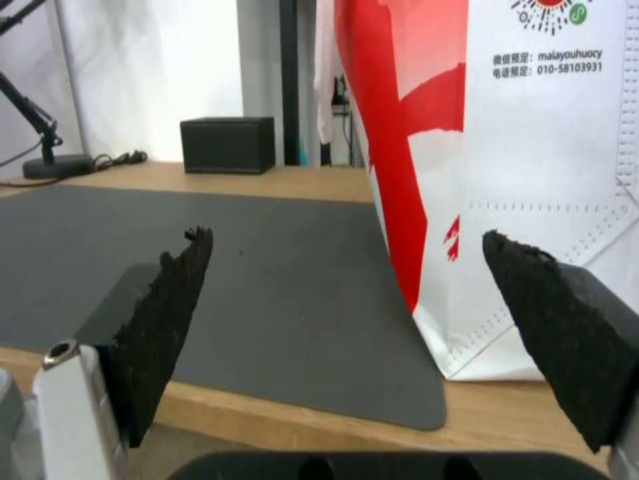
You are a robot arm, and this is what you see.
The takeout bag at (506, 167) to the point at (434, 32), how far (metres)?
=> About 0.08 m
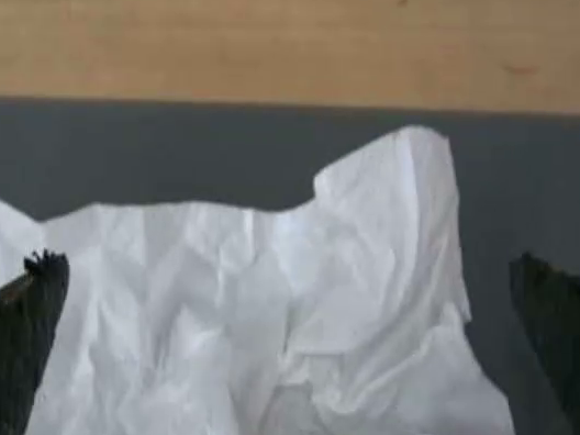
The point at (348, 135) to the point at (214, 174), how far (metres)?
=> About 0.06 m
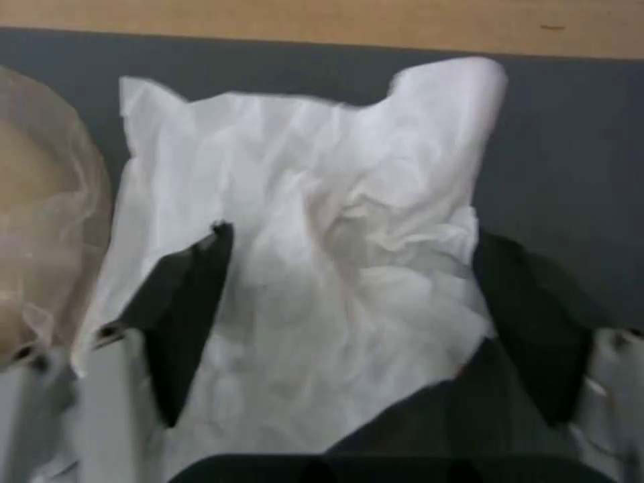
The point at (610, 225) to the point at (418, 111), how far (metres)?
=> About 0.10 m
